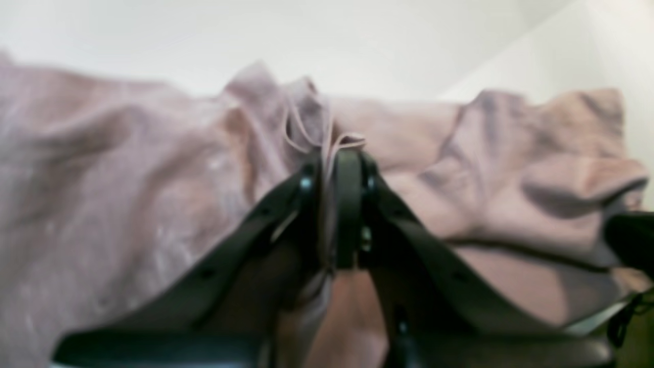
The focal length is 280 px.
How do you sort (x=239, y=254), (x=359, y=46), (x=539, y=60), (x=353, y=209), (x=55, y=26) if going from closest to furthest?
(x=239, y=254)
(x=353, y=209)
(x=55, y=26)
(x=359, y=46)
(x=539, y=60)

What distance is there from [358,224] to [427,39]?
229mm

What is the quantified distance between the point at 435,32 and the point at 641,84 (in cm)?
30.1

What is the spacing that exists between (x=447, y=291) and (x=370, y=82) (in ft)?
0.64

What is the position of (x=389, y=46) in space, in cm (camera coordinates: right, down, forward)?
(4.8, -12.1, 23.7)

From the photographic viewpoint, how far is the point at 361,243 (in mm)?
102

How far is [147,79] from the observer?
16.3cm

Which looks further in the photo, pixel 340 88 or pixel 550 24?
pixel 550 24

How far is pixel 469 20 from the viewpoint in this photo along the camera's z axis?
0.28m

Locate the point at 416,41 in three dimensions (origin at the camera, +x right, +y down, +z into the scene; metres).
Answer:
(0.076, -0.131, 0.250)

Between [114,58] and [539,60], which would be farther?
[539,60]

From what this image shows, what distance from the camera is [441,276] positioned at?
61 mm

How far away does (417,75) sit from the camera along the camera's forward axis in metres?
0.24

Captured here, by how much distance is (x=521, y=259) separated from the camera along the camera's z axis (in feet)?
0.56

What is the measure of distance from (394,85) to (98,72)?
0.20 meters

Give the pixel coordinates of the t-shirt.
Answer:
[128, 179]

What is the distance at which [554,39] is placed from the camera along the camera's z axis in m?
0.32

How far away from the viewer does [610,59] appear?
1.099 feet
